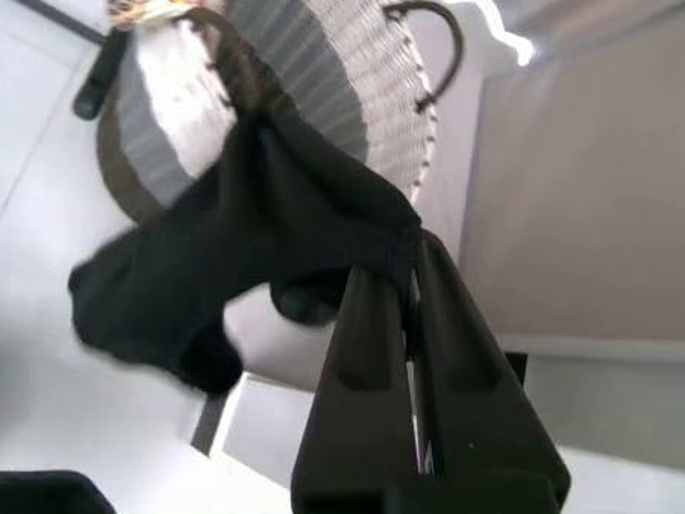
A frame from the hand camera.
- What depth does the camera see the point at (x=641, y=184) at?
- roughly 102.1 cm
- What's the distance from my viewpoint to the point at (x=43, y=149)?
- roughly 78.9 cm
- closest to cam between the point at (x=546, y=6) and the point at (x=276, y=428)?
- the point at (x=276, y=428)
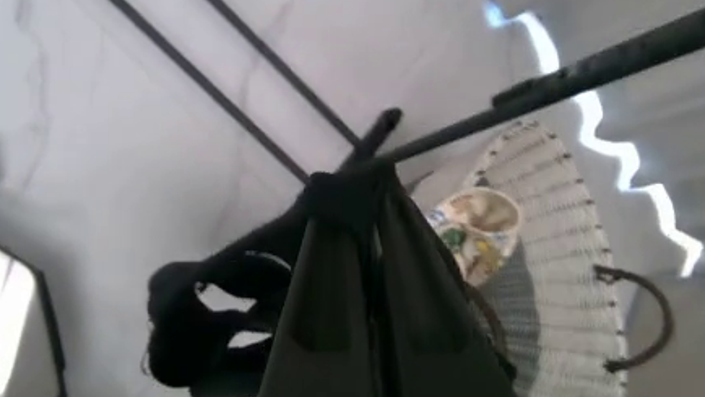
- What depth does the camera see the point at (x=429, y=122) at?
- roughly 122.4 cm
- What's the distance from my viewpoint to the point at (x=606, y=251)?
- roughly 77.1 cm
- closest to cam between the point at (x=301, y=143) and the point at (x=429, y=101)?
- the point at (x=301, y=143)
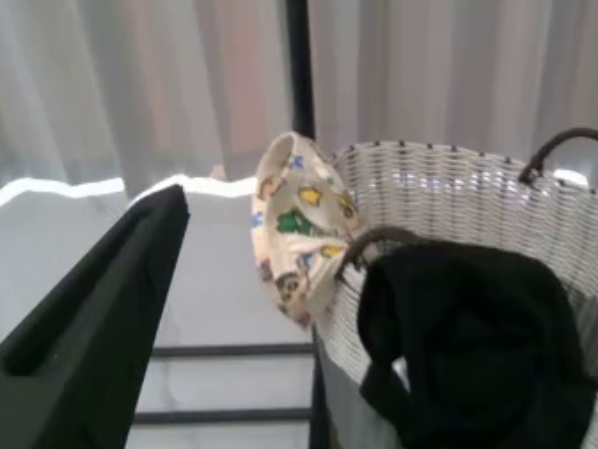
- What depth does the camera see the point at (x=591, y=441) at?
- roughly 40.6 cm
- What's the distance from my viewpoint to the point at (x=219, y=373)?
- roughly 102.6 cm
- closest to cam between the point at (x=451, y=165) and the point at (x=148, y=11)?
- the point at (x=451, y=165)
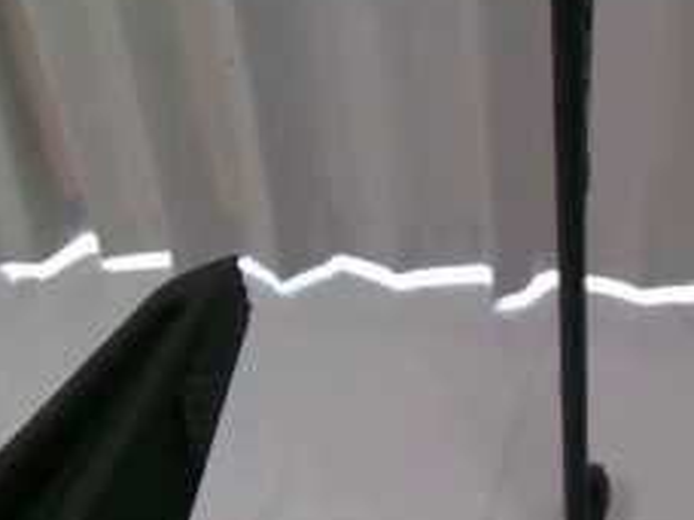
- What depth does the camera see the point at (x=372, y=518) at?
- roughly 115.8 cm
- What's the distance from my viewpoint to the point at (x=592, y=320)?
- roughly 145.4 cm
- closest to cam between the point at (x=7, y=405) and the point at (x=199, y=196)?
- the point at (x=7, y=405)
